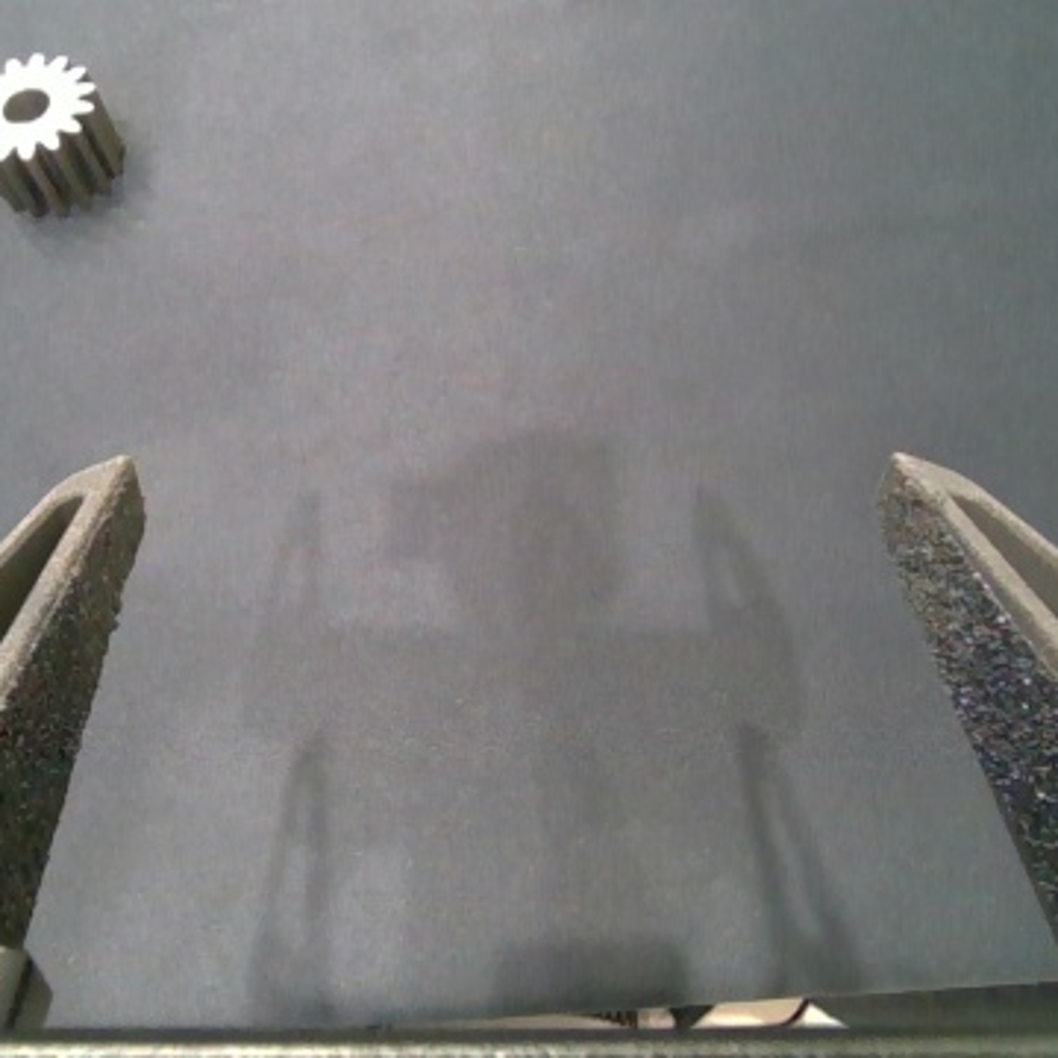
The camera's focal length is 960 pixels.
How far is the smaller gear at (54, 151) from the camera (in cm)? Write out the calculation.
Actual span ≈ 4.5 cm
Opposite edges: (1, 72), (87, 201)
Apparent span = √((87 − 1)² + (201 − 72)²) = 155 px
Depth = focal length × actual span / apparent span = 960 × 4.5 / 155 = 27.9 cm
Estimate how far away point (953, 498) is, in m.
0.112
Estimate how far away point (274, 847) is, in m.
0.221
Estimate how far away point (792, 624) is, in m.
0.231
